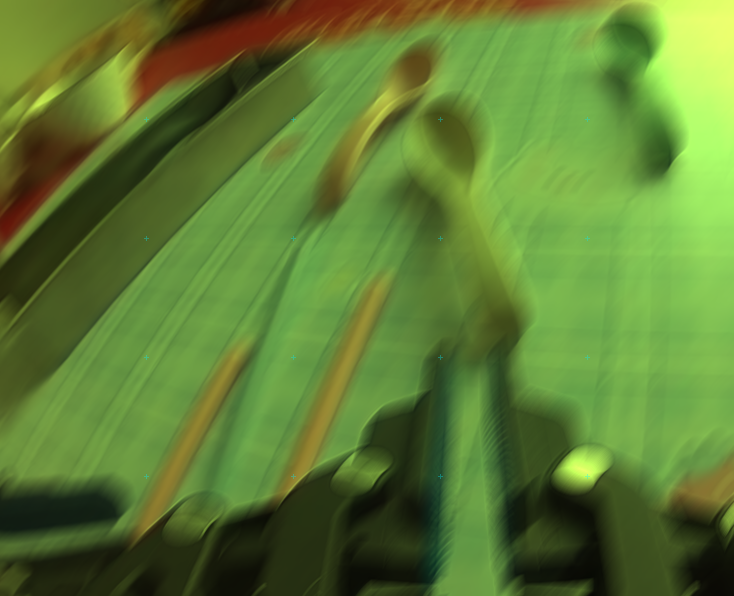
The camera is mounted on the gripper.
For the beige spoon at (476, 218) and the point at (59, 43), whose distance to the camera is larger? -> The point at (59, 43)
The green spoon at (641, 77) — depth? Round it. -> Around 22cm
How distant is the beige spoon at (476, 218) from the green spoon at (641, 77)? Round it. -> Around 12cm
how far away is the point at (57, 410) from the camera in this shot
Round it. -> Around 24cm
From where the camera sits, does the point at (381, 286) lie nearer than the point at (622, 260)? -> No
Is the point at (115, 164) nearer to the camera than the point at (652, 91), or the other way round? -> The point at (652, 91)
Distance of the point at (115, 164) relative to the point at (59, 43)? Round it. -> Around 73cm
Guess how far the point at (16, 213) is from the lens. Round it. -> Around 50cm
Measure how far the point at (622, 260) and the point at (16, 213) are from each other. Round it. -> Around 59cm
